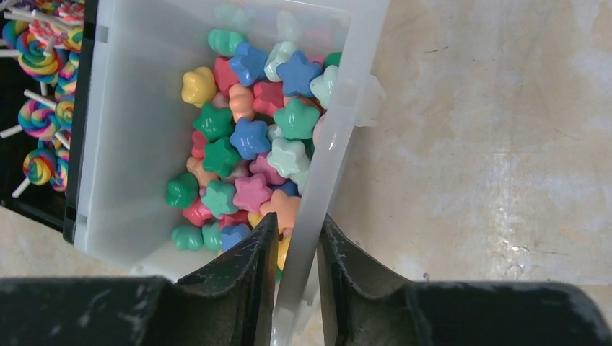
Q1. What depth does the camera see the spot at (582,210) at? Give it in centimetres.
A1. Roughly 15.6 cm.

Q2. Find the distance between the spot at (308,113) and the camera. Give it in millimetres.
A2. 163 mm, roughly.

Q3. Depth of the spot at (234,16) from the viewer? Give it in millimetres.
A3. Depth: 157 mm.

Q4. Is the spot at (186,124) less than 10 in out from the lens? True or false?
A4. true

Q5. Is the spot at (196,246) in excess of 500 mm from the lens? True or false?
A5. false

